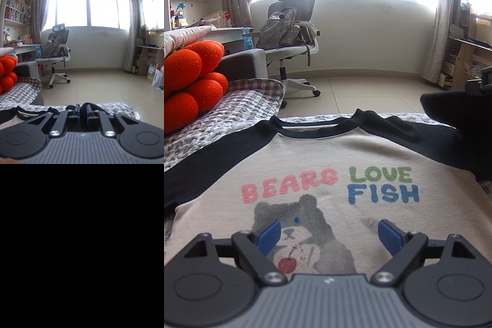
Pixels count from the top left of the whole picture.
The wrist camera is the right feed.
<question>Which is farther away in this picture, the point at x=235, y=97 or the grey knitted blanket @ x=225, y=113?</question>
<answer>point at x=235, y=97</answer>
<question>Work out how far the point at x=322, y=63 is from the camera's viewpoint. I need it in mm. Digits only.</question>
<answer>2004</answer>
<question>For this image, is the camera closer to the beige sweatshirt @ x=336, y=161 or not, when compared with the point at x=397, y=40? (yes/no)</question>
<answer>Yes.</answer>
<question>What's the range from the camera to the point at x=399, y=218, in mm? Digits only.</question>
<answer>171</answer>
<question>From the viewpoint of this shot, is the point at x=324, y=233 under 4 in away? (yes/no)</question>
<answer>No.</answer>
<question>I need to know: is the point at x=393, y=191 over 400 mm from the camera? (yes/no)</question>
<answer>No.</answer>
